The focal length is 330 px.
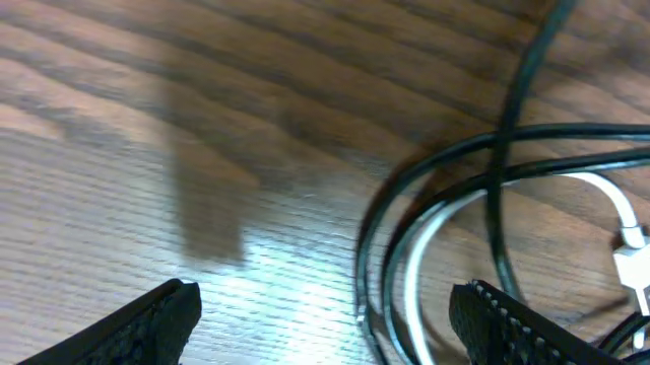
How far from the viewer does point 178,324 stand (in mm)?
92

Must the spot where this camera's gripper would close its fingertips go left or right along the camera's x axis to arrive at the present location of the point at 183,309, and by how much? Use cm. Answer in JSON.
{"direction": "left", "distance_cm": 4.1}

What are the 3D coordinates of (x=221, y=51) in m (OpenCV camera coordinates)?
(-0.030, -0.037, 0.093)

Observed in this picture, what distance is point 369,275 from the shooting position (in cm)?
11.7

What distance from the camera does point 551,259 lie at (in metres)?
0.118

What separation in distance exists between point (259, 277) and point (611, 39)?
133 millimetres

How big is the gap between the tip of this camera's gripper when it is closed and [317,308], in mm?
28

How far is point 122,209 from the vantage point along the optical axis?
0.347ft

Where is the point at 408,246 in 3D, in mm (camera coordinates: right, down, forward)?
(28, 22, 114)

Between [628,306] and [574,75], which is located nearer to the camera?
[574,75]

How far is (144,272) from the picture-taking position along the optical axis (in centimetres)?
11.3

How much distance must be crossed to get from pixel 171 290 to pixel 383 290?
70 millimetres

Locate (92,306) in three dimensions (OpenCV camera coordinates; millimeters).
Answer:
(-84, 44, 117)

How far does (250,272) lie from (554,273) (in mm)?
110

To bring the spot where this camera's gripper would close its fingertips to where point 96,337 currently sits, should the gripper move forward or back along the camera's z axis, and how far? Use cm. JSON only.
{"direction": "back", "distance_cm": 3.3}

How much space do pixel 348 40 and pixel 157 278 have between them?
0.101m

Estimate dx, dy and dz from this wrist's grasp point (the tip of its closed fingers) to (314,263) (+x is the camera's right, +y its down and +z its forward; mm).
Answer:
(-4, -6, 20)

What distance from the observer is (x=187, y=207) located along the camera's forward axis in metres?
0.107

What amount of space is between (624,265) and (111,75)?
183mm

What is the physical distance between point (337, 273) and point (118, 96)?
89 millimetres

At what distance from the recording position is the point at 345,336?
0.409 feet

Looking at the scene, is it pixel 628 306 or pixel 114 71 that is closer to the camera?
pixel 114 71

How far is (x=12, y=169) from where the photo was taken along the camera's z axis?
10.1 cm

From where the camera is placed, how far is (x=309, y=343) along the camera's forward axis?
0.125m

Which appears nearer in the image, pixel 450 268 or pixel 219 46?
pixel 219 46
